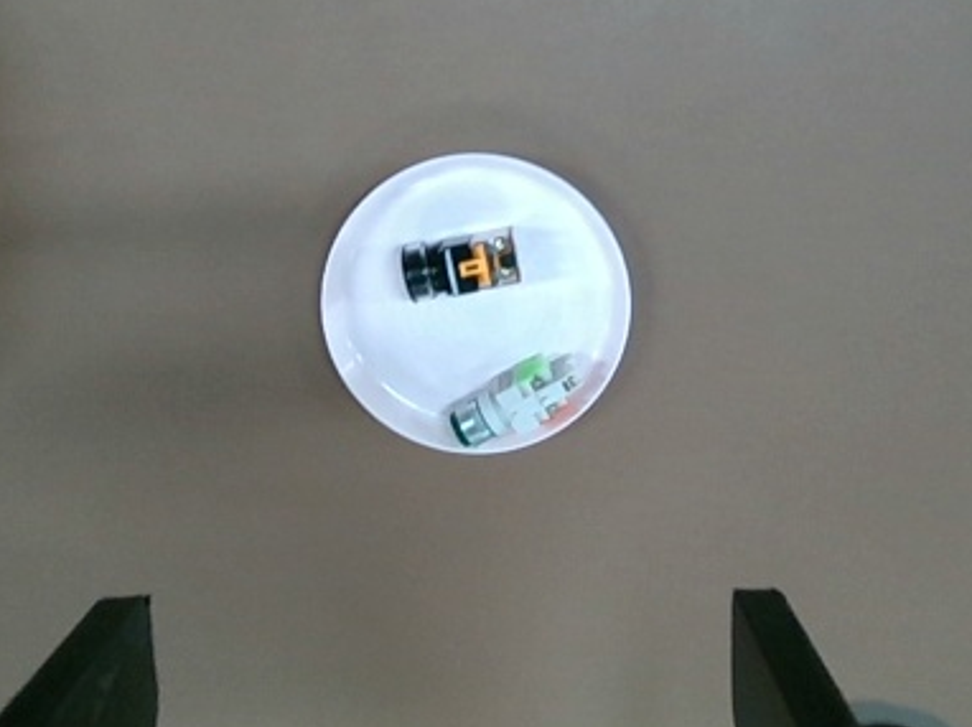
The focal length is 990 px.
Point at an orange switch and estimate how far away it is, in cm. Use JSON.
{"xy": [469, 268], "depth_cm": 56.2}
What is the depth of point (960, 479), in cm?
62.4
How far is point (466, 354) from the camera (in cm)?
60.7
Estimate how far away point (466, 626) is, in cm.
64.9
